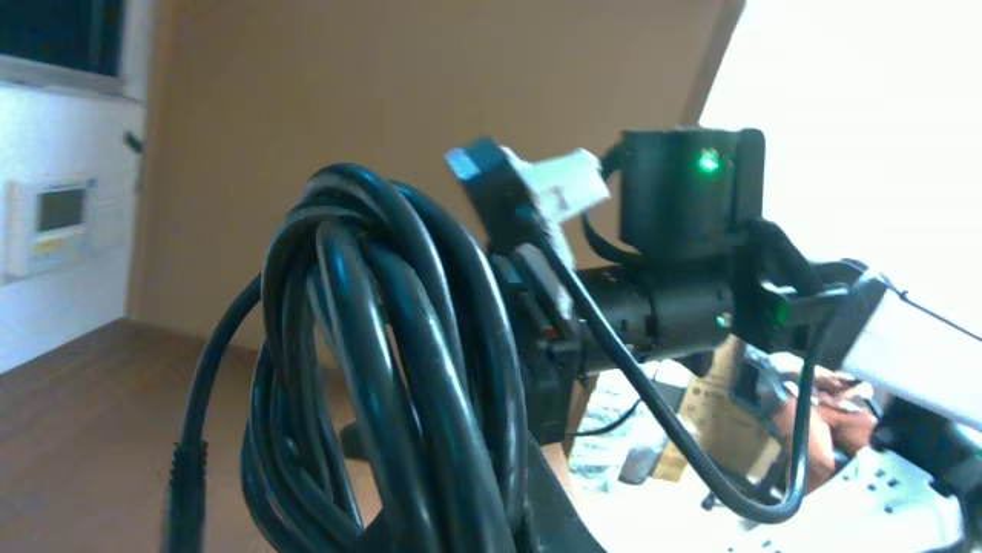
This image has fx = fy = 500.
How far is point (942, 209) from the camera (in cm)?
224.8
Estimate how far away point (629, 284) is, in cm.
26.0
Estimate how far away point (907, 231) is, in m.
2.276
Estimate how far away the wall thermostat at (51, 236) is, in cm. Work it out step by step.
Actual span ≈ 12.1 cm
Edge pixels: (51, 180), (51, 269)
Span in pixels = 269 - 180 = 89 px
Depth = focal length * actual span / span in pixels = 500 * 12.1 / 89 = 68.0 cm
